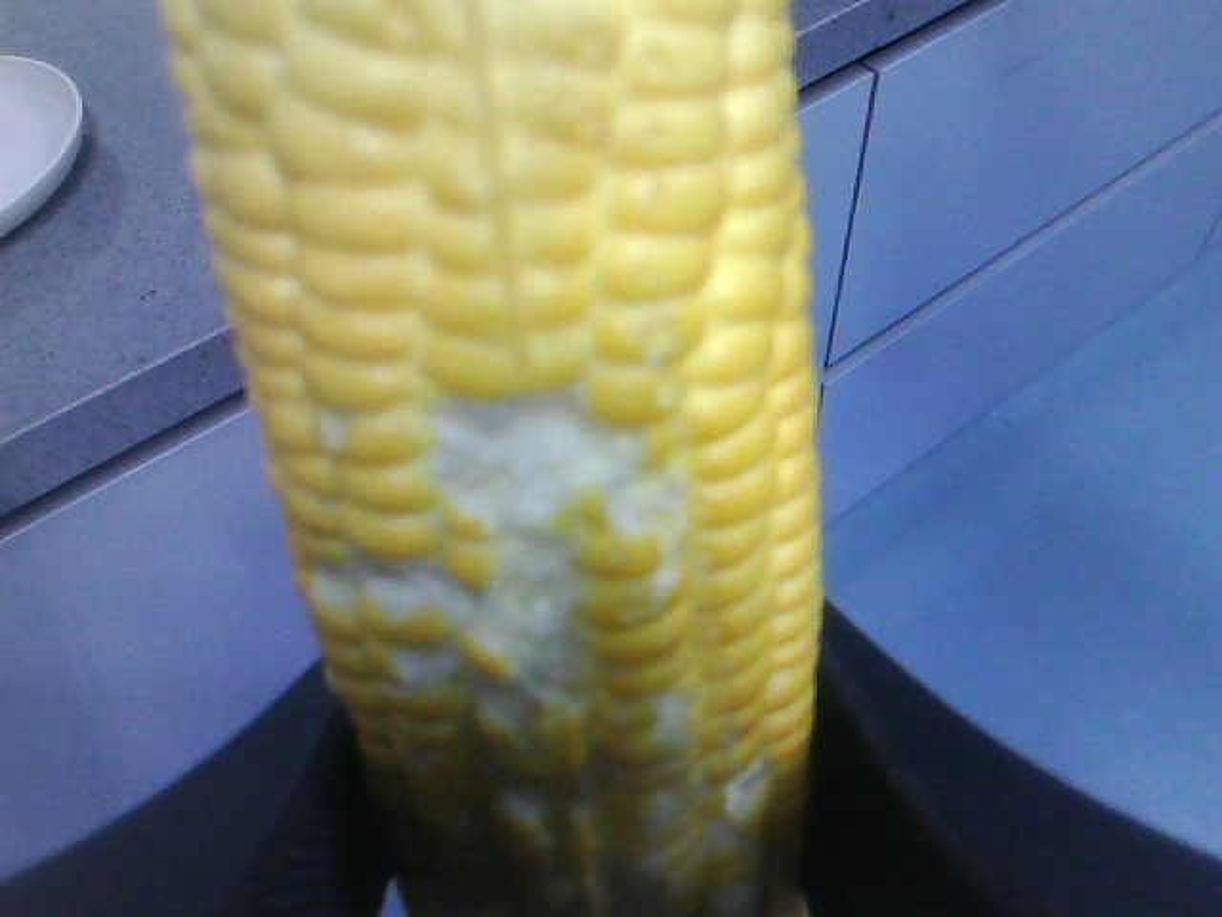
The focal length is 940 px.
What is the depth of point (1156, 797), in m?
1.184
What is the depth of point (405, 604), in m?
0.080
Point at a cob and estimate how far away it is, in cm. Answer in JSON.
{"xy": [506, 224], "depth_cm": 6.8}
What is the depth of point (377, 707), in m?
0.088
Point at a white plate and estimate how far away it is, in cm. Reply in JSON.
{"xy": [41, 100], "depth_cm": 53.9}
